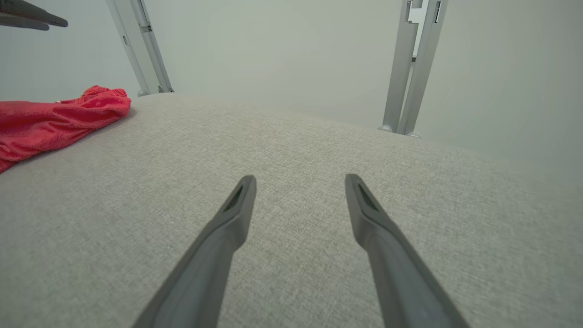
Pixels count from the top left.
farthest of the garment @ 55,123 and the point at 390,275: The garment @ 55,123
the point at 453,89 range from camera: 448 mm
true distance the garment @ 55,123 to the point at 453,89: 655 mm
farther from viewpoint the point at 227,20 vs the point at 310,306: The point at 227,20
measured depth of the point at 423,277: 60 mm
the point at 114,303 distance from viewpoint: 115 mm
